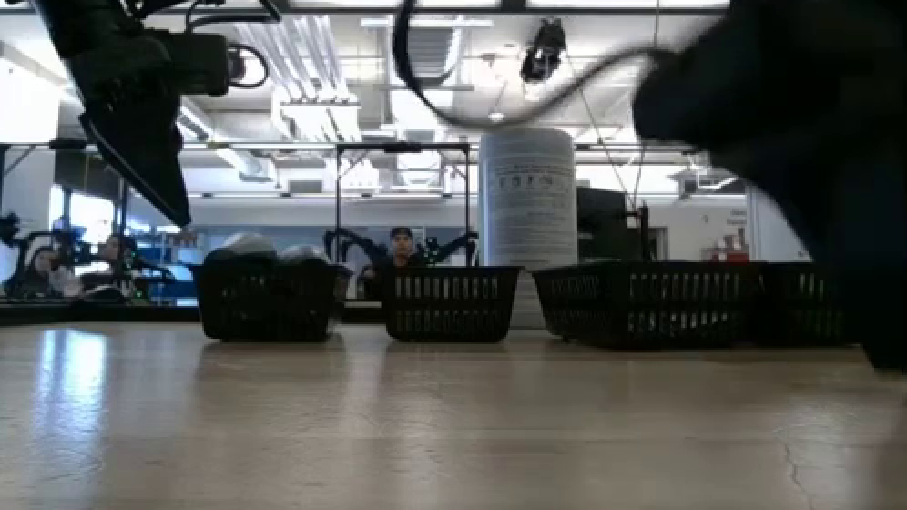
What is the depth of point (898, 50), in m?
0.143
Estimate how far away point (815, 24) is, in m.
0.137
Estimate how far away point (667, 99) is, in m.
0.173
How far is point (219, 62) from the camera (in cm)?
44.6
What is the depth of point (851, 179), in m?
0.168
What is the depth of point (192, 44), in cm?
44.1
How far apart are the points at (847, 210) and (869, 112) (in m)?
0.034
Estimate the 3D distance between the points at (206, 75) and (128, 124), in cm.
8.2
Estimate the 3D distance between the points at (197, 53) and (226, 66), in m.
0.022
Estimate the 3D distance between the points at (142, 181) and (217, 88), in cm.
9.5
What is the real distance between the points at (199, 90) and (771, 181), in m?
0.419
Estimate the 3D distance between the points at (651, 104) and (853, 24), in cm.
5.2
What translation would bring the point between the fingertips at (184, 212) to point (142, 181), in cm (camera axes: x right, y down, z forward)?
-4.1, -2.5, 2.2
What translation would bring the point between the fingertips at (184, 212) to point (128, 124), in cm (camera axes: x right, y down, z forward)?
-2.3, -5.7, -4.0
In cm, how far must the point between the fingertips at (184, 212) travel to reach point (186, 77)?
10.5
